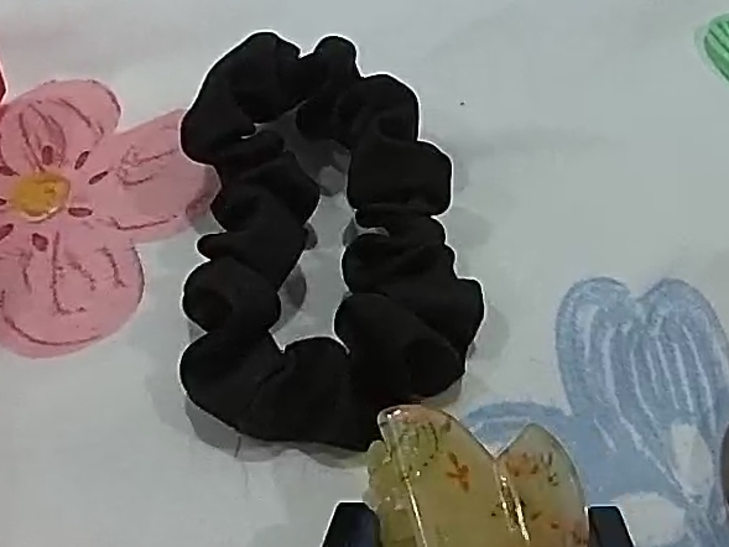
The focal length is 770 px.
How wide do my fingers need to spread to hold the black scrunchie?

About 4.8 centimeters.

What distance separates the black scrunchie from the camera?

About 13.8 centimeters.

